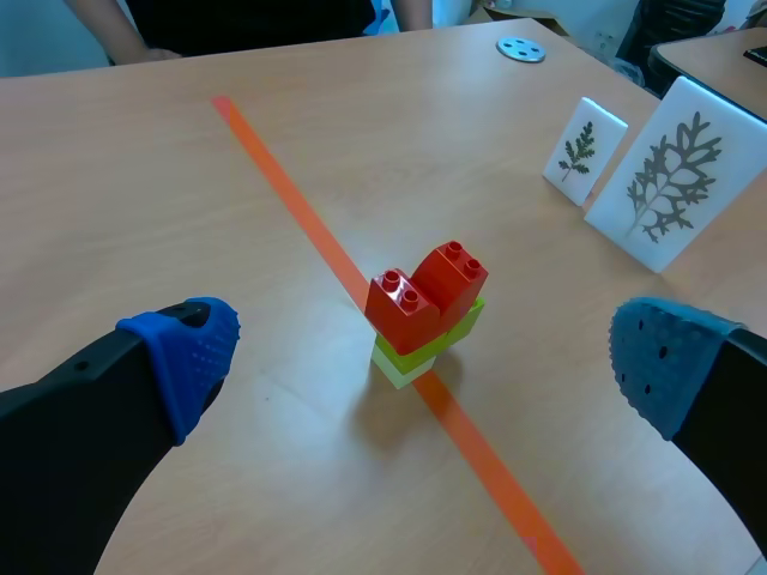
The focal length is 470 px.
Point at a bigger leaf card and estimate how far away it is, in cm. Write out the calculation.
Position in the image: (671, 174)
Edge pixels: (633, 256), (734, 103)
Apparent size = sqrt((734 - 633)^2 + (256 - 103)^2) = 183 px
Physical size ≈ 14.6 cm
Depth = focal length * physical size / apparent size = 470 * 14.6 / 183 = 37.5 cm
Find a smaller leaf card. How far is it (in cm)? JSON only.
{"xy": [587, 149], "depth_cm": 46.0}
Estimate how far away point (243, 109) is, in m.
0.483
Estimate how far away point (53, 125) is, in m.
0.428
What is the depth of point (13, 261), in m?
0.336
